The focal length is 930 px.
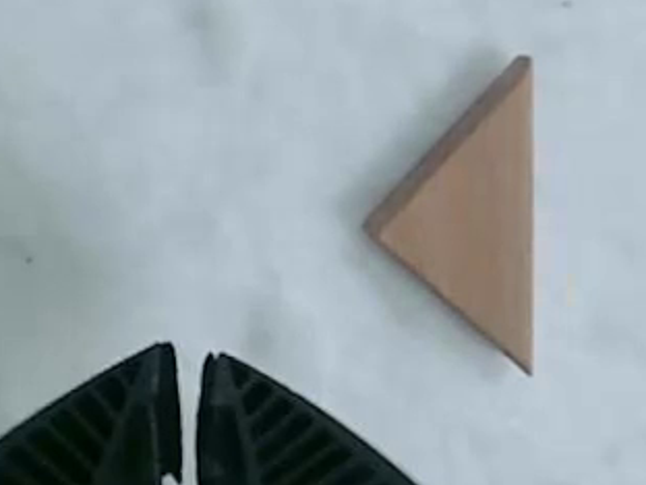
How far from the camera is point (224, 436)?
0.373 feet

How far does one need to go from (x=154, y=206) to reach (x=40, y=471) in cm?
5.5

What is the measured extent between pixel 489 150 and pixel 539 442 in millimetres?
51

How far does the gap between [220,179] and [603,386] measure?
70 mm

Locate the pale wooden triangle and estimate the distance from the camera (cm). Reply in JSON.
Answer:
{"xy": [473, 216], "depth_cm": 14.2}

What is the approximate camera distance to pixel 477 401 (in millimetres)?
156

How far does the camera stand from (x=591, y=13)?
0.464ft

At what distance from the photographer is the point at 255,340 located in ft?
0.50

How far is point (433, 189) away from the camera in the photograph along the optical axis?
0.14 meters

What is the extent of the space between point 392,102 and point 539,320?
0.04 metres

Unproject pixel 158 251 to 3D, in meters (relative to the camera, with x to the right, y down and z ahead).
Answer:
(-0.026, 0.001, 0.147)

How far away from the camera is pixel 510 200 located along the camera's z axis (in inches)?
5.59

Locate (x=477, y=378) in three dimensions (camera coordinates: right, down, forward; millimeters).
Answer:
(25, 22, 155)

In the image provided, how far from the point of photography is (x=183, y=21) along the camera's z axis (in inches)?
5.47

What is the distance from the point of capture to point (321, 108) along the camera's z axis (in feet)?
0.47
